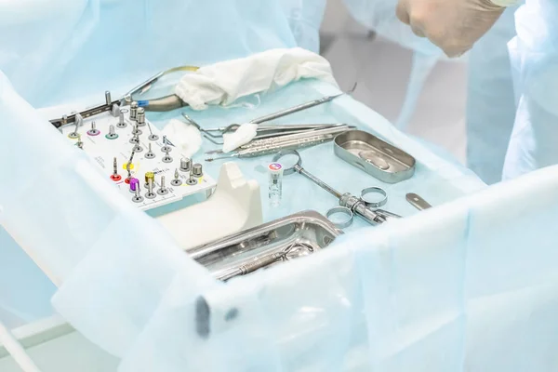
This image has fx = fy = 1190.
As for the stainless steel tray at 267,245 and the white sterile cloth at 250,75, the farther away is the white sterile cloth.
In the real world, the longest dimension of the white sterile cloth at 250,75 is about 0.6 ft.
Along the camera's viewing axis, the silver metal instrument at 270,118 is 4.5 ft out.
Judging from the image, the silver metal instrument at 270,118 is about 0.6 ft long.
